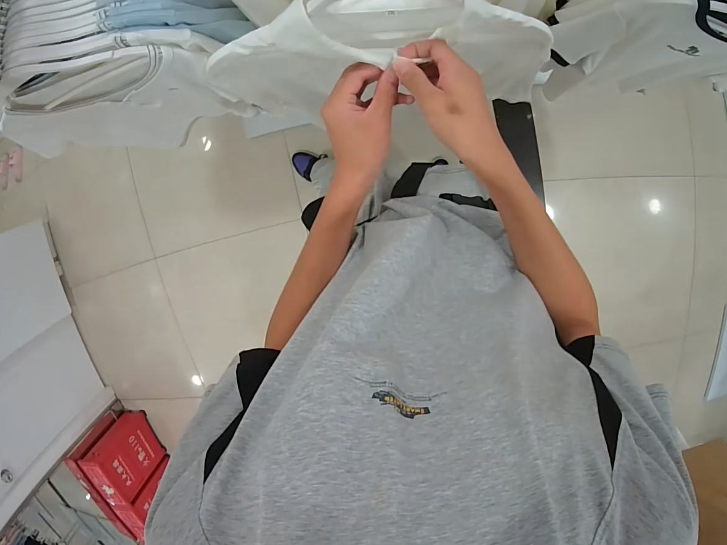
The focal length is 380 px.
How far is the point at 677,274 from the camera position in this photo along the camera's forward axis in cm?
130.1

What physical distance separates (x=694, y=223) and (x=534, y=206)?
164.8 centimetres

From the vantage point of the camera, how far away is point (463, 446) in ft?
0.652

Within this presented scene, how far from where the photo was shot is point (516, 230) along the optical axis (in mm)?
349

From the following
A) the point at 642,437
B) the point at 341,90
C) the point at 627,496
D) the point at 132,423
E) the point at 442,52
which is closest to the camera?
the point at 627,496

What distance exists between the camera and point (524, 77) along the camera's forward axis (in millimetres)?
461

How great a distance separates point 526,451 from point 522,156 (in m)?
1.340

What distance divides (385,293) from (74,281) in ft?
7.192

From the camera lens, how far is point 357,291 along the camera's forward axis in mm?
286

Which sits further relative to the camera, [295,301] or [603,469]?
[295,301]

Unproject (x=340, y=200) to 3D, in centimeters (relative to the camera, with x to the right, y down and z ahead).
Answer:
(-2.3, -7.3, 38.2)

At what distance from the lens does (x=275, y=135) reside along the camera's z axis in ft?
5.296

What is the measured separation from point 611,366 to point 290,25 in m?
0.417

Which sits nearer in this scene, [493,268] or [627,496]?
[627,496]

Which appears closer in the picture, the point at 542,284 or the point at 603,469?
the point at 603,469

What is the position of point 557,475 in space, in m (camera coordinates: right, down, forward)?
(0.114, 0.115, 0.176)

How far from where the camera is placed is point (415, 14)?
30.6cm

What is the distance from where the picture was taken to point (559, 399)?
0.232 m

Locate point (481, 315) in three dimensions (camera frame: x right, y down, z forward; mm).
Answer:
(101, 35, 311)

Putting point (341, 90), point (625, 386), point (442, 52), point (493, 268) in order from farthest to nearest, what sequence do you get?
1. point (493, 268)
2. point (341, 90)
3. point (442, 52)
4. point (625, 386)

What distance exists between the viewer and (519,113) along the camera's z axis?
1.291 meters

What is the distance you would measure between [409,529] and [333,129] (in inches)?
13.06

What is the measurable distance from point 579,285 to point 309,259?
0.294 m
